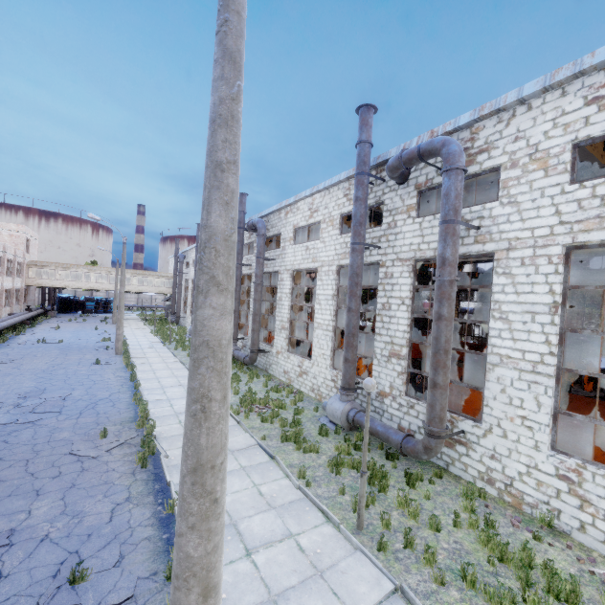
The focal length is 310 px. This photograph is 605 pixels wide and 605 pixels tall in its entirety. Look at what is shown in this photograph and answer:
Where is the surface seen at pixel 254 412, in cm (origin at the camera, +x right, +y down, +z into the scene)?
(-216, 489, 1368)

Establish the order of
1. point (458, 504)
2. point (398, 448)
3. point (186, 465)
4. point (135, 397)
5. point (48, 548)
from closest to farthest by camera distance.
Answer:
point (186, 465)
point (48, 548)
point (458, 504)
point (398, 448)
point (135, 397)

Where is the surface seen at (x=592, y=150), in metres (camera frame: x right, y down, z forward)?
(9.45, -4.96, 9.97)

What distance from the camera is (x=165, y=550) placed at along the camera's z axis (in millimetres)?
6122

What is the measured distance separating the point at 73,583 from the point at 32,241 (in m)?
55.2

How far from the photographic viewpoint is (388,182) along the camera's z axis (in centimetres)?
1256

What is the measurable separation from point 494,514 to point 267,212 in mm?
19485

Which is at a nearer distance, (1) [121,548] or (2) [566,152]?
(1) [121,548]

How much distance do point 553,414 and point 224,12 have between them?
1017 centimetres

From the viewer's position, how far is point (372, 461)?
31.5 feet

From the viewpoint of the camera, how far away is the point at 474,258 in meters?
10.3

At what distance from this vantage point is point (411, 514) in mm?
7419

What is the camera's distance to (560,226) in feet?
25.1

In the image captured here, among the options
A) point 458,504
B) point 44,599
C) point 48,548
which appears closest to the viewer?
point 44,599

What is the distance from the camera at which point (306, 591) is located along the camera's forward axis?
5466 mm

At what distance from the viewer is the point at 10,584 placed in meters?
5.25

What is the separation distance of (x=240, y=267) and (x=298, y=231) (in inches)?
248

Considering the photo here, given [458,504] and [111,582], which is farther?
[458,504]

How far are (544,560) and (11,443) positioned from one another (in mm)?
14552

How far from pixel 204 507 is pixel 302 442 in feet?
28.3

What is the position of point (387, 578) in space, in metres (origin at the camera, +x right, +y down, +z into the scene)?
(1.58, 5.15, 5.71)

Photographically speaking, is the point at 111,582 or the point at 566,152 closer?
the point at 111,582

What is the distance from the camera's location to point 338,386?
575 inches
